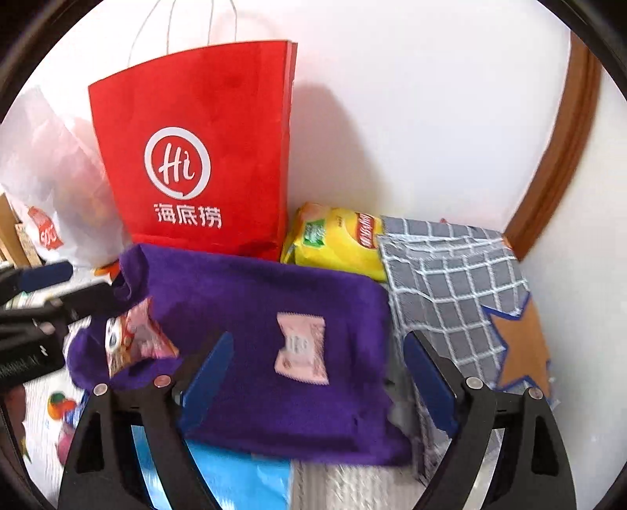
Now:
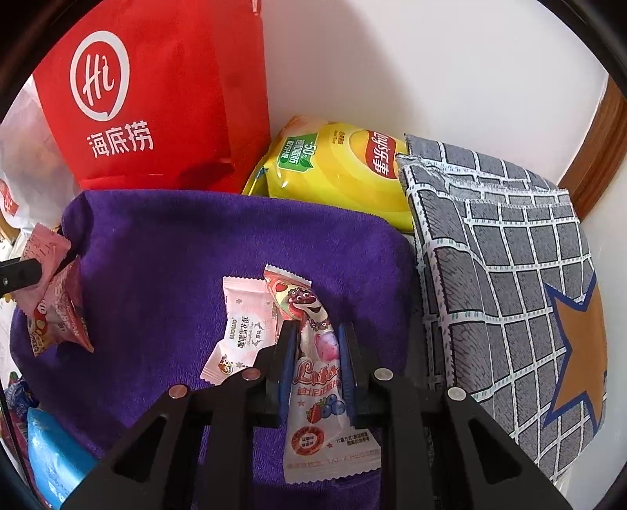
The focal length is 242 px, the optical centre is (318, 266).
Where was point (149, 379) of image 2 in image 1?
[229, 381]
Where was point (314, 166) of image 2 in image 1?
[325, 244]
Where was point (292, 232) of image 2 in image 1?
[315, 287]
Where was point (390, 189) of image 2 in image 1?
[371, 256]
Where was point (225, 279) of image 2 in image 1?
[279, 313]
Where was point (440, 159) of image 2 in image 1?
[403, 232]
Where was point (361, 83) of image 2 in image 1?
[352, 176]
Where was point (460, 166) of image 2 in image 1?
[417, 235]
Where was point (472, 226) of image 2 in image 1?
[425, 275]
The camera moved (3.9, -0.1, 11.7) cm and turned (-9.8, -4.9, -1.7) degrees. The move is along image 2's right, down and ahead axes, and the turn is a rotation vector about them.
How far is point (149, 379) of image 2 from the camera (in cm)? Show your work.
Same point in image 1: (229, 381)
Lens distortion: too large to triangulate
Depth: about 11.9 cm
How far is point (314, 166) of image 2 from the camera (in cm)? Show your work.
Same point in image 1: (325, 244)
Lens distortion: too large to triangulate
Depth: about 17.8 cm
